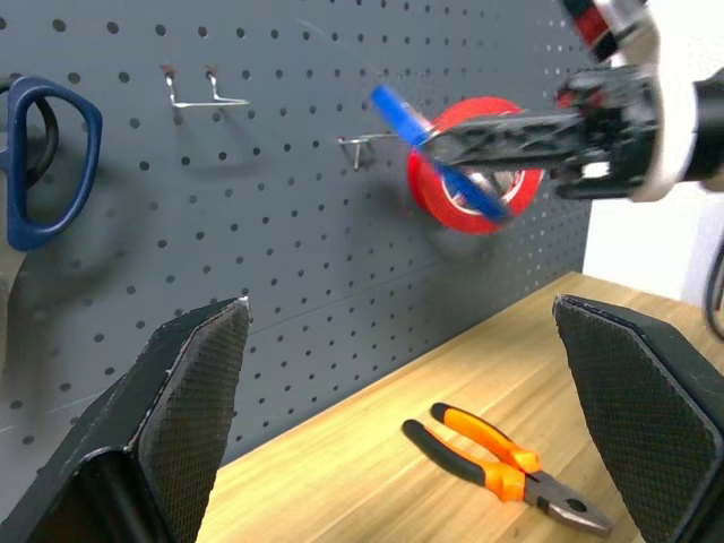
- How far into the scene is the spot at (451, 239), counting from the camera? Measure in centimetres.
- Roughly 48.1 centimetres from the viewpoint.
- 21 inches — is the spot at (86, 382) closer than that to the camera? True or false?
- true
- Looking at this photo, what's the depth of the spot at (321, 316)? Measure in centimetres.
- I'd say 39.9 centimetres.
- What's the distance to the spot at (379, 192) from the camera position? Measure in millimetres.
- 394 millimetres.
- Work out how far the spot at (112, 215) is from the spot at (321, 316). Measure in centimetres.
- Close to 19.0 centimetres.
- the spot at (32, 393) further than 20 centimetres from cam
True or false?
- true
